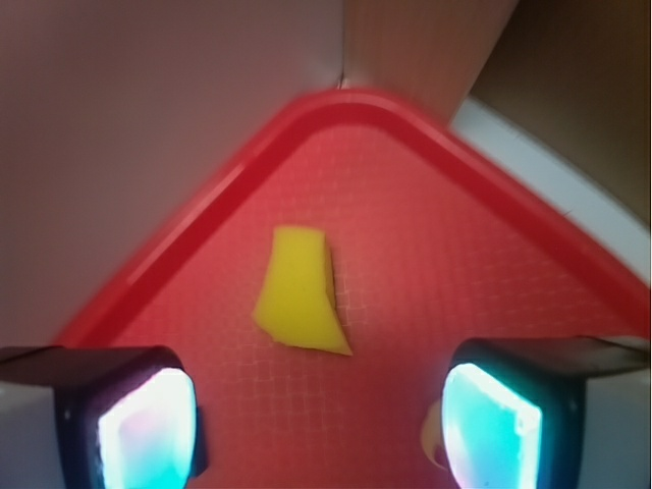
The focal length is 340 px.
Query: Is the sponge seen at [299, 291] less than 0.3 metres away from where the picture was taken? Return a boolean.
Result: True
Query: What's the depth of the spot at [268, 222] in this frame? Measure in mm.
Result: It's roughly 197 millimetres from the lens.
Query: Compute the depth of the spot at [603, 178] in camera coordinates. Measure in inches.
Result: 7.8 inches from the camera.
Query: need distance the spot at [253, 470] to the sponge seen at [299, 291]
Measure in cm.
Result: Approximately 9.4 centimetres.
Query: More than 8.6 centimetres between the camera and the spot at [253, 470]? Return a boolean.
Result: True
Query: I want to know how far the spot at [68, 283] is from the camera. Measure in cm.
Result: 16.1 centimetres, roughly.
